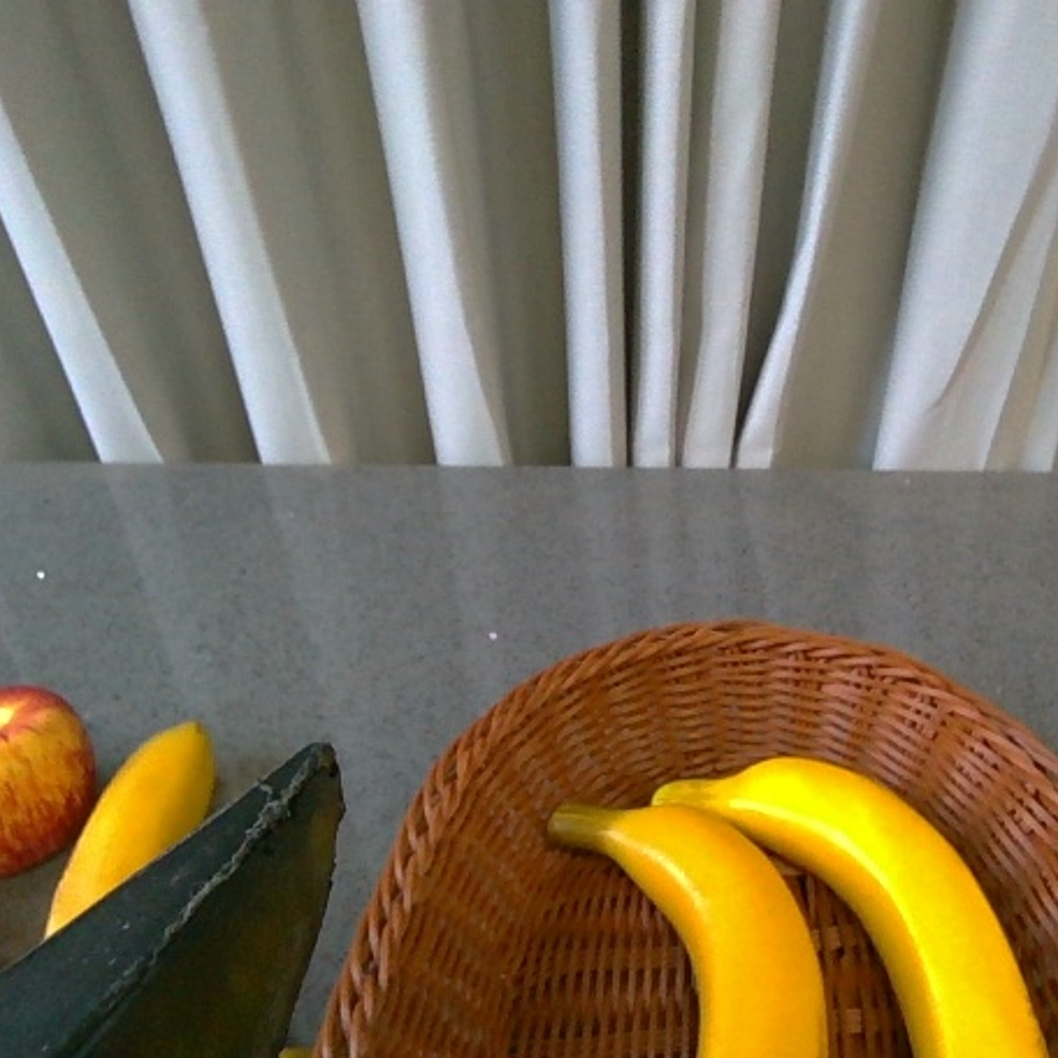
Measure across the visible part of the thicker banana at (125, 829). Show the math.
Real size ≈ 8.7 cm
Edge pixels: (51, 904), (210, 745)
Size in pixels = √((210 − 51)² + (904 − 745)²) = 225 px
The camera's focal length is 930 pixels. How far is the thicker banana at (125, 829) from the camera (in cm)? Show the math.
Distance = focal length × real size ÷ size in pixels = 930 × 8.7 ÷ 225 = 36.0 cm
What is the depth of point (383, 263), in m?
0.633
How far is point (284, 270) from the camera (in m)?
0.602
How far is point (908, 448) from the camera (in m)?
0.641
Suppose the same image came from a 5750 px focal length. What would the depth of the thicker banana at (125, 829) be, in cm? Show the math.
Distance = focal length × real size ÷ size in pixels = 5750 × 8.7 ÷ 225 = 222.3 cm
